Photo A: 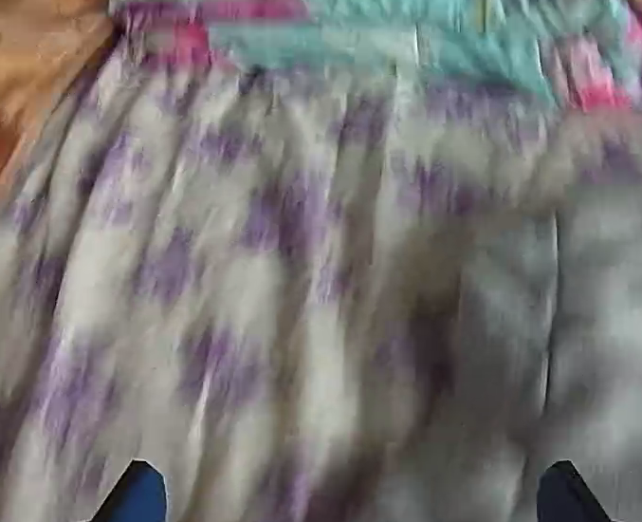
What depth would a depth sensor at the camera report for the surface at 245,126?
approx. 379 mm

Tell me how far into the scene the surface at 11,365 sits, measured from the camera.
approx. 284 mm

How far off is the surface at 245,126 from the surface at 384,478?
approx. 249 mm

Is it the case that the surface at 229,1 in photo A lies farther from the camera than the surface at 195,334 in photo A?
yep

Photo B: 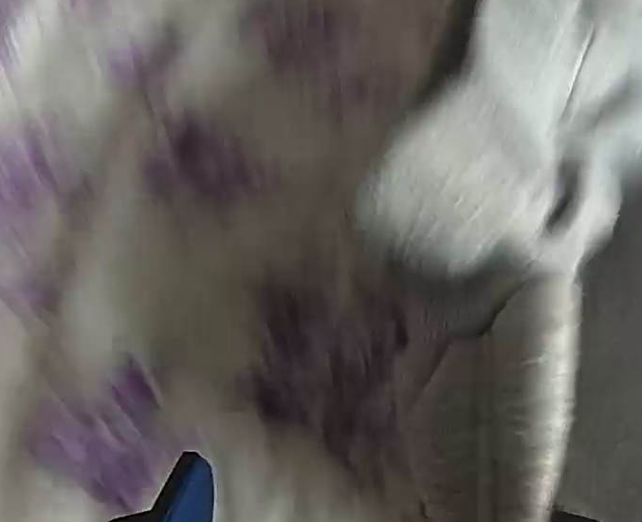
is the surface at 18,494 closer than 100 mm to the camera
nope

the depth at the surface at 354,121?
approx. 235 mm

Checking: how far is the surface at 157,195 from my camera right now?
approx. 202 mm

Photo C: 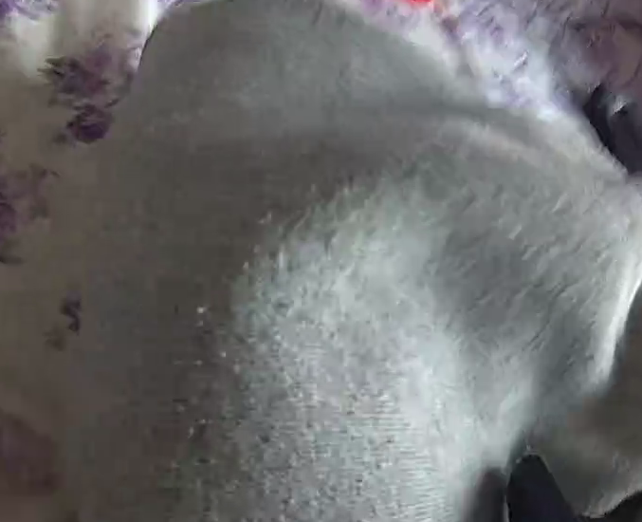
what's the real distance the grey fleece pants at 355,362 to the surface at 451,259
approx. 28 mm

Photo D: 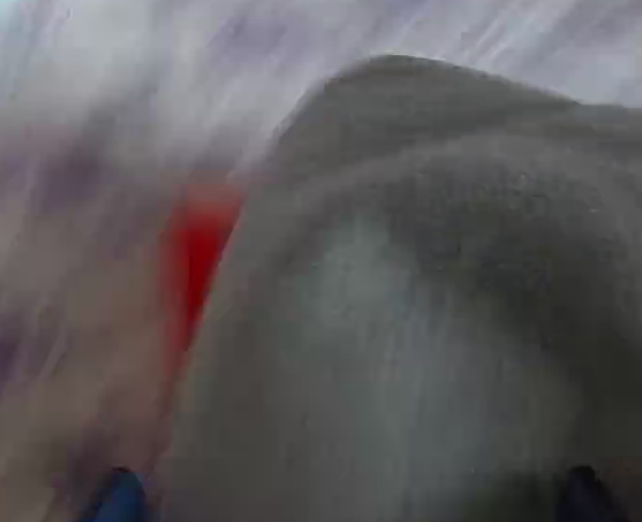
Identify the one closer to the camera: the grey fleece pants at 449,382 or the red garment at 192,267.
the grey fleece pants

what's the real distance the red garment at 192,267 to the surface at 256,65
approx. 174 mm

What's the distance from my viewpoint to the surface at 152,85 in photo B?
approx. 239 mm

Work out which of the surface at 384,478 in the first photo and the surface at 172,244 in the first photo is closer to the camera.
the surface at 384,478 in the first photo

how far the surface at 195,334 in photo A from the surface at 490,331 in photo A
approx. 140 mm

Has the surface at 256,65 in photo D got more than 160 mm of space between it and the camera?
yep

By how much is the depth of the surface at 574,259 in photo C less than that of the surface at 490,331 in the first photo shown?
140 mm

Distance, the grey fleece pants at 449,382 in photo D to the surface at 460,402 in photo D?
approx. 5 mm

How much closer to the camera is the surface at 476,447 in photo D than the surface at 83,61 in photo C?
81 mm

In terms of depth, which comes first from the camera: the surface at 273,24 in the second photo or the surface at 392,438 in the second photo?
the surface at 392,438 in the second photo

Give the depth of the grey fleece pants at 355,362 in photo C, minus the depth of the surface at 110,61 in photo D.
-217 mm

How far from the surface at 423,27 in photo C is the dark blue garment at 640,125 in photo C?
approx. 358 mm

